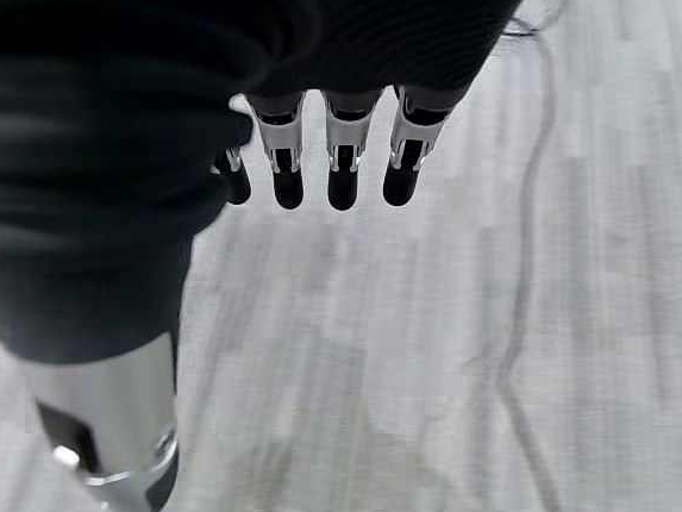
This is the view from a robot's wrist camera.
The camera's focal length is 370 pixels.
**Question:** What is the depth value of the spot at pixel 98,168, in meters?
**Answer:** Close to 0.05 m.

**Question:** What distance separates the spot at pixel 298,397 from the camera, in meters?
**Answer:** That's 0.59 m.

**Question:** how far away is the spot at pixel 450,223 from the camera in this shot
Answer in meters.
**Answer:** About 0.68 m.

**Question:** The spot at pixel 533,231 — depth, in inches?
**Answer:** Around 26 in.

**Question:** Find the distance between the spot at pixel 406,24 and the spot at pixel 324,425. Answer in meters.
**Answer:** I'd say 0.58 m.

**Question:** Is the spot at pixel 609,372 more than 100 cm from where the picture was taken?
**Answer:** No

